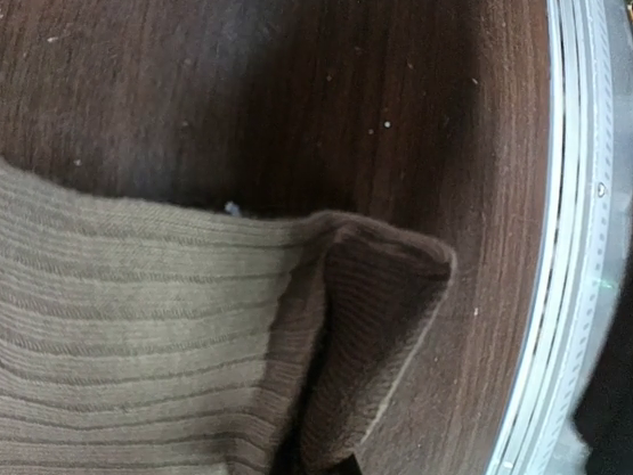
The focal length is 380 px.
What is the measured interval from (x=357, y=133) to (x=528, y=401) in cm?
19.6

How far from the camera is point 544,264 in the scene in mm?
173

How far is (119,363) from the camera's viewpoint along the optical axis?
63 mm

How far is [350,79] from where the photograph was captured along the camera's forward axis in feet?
0.295

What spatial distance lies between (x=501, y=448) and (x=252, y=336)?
0.616ft

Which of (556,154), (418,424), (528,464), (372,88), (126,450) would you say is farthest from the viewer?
(528,464)

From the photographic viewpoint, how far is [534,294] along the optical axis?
0.554 feet

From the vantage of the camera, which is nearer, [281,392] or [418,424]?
[281,392]

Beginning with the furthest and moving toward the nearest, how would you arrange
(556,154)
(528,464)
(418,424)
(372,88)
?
1. (528,464)
2. (556,154)
3. (418,424)
4. (372,88)

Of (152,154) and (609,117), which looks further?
(609,117)

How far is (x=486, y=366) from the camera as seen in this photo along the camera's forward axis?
0.149m

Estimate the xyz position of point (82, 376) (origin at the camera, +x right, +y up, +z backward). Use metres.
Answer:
(-0.043, -0.025, -0.059)

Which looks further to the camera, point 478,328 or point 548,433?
point 548,433

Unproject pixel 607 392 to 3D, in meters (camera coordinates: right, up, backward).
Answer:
(0.071, -0.036, -0.069)

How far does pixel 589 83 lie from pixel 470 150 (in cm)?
16.4

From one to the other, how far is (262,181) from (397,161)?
0.041 metres

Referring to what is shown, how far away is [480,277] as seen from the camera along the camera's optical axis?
0.135 metres

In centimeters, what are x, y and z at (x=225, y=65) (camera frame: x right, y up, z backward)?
(-1.8, 3.5, -7.1)

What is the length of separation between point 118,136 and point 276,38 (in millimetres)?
40

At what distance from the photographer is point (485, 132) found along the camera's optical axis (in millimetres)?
127

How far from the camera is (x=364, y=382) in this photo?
7.2 centimetres

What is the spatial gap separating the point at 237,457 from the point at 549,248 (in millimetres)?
174

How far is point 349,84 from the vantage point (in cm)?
9.0
